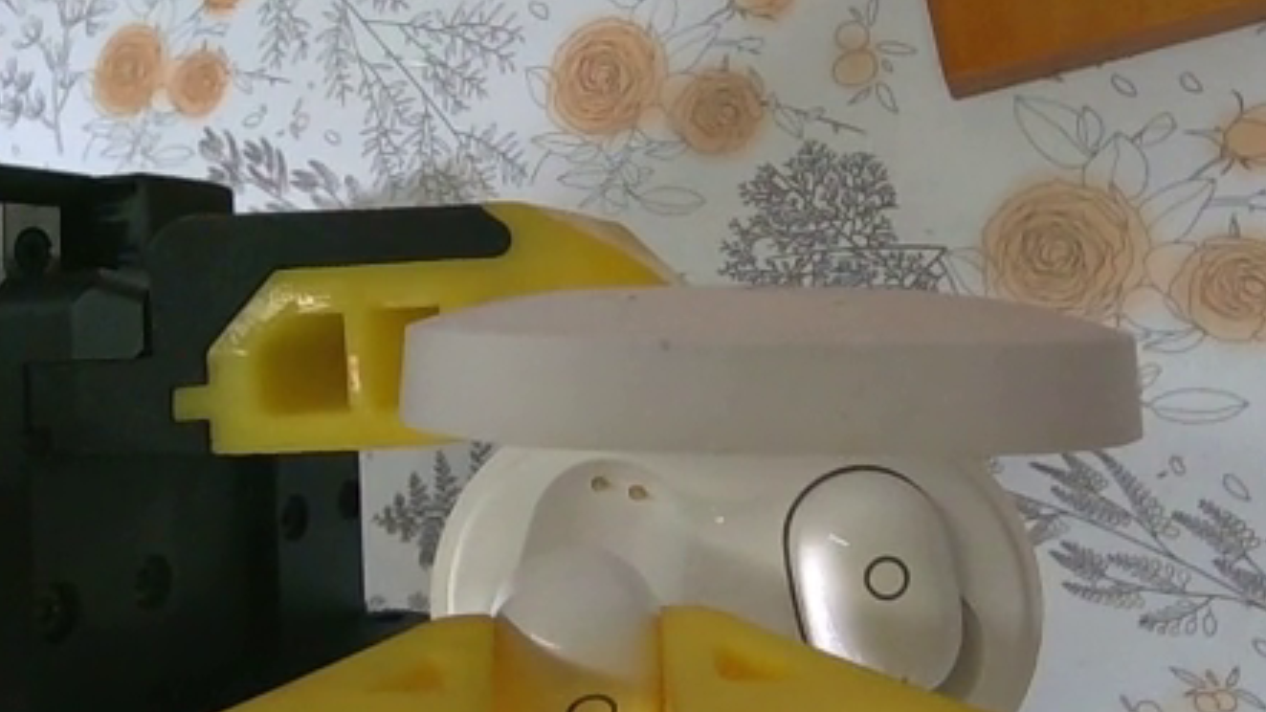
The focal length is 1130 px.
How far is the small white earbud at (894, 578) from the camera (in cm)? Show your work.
True span ≈ 1.5 cm
Edges: (794, 590), (956, 572)
Span in the image = √((956 − 794)² + (590 − 572)²) = 163 px
Distance = focal length × true span ÷ span in the image = 1130 × 1.5 ÷ 163 = 10.4 cm
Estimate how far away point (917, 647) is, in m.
0.102
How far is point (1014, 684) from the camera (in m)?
0.106
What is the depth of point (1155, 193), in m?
0.286
